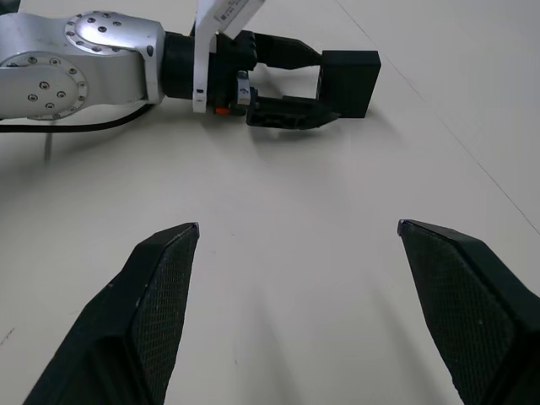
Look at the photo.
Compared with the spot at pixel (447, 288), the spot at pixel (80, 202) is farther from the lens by 16 centimeters.
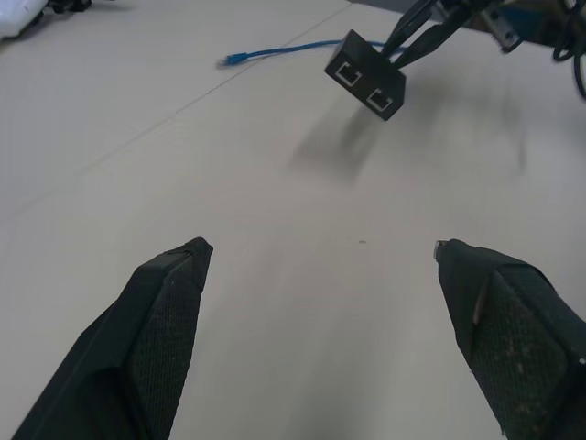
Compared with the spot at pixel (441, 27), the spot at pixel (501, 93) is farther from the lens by 13 centimeters.
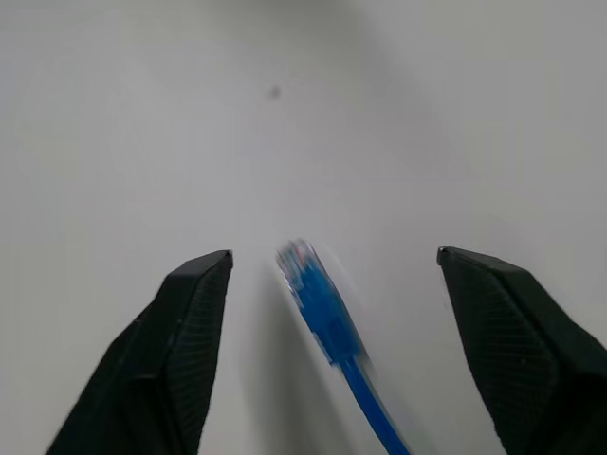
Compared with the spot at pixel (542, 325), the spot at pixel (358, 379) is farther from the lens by 5 centimeters.
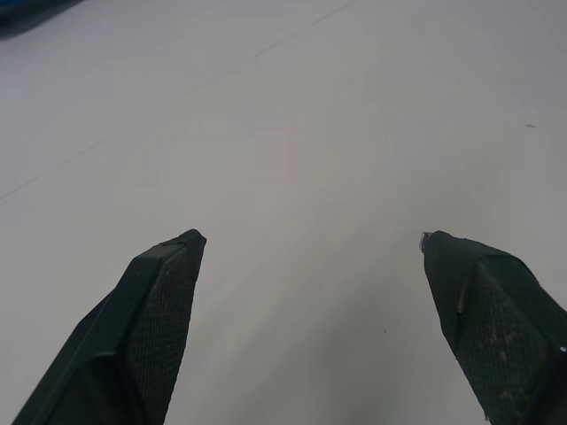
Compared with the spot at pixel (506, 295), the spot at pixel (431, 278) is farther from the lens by 3 centimeters.
